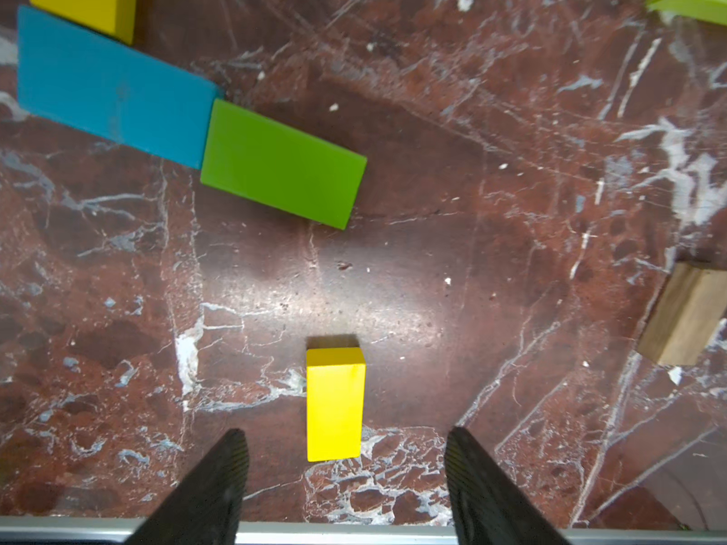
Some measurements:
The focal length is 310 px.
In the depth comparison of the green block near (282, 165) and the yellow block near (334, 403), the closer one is the green block.
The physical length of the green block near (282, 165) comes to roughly 6.0 centimetres.
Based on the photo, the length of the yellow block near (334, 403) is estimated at 6.2 centimetres.
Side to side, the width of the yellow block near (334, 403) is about 2.9 centimetres.
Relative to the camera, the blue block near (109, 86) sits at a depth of 10.6 centimetres.
